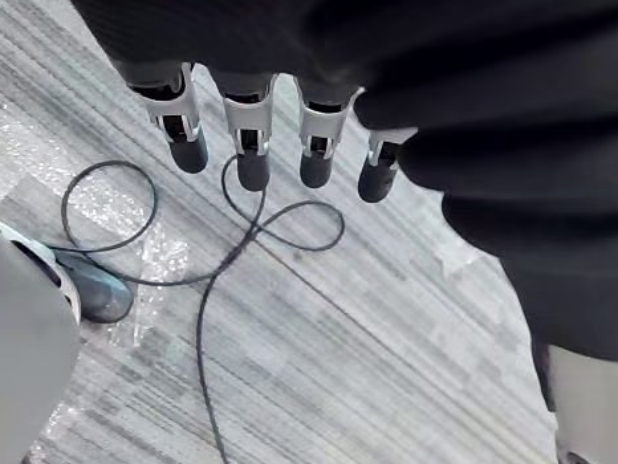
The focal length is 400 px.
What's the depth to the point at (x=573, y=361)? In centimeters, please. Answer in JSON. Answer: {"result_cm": 9.0}
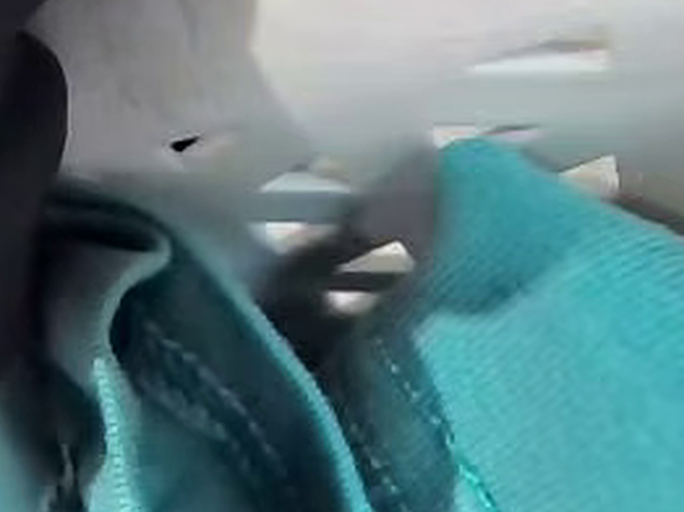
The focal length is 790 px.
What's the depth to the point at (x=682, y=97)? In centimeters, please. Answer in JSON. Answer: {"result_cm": 9.2}
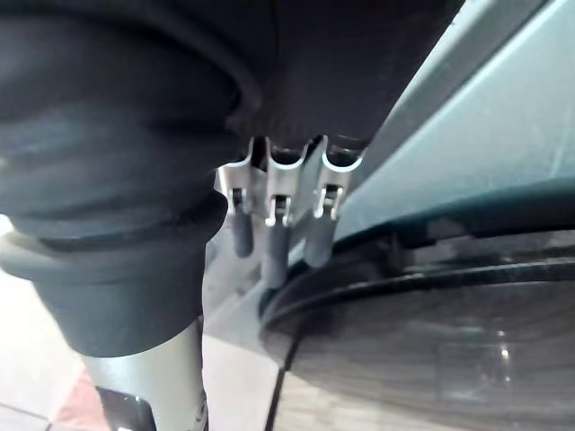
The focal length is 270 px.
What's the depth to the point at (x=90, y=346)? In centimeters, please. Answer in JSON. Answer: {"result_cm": 6.9}
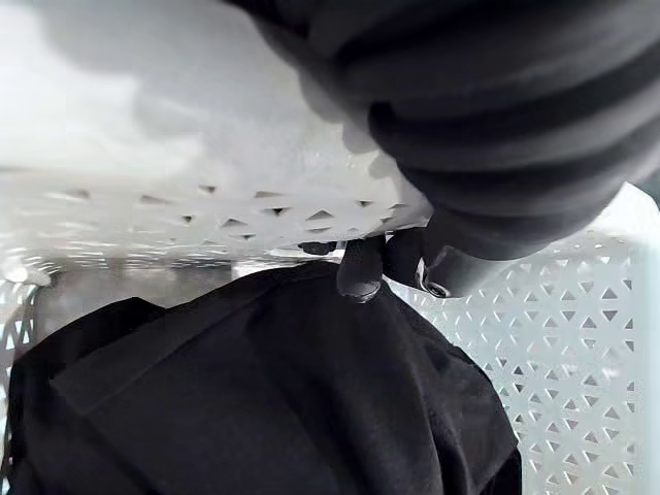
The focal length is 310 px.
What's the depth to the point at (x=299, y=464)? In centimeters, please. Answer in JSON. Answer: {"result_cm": 10.8}
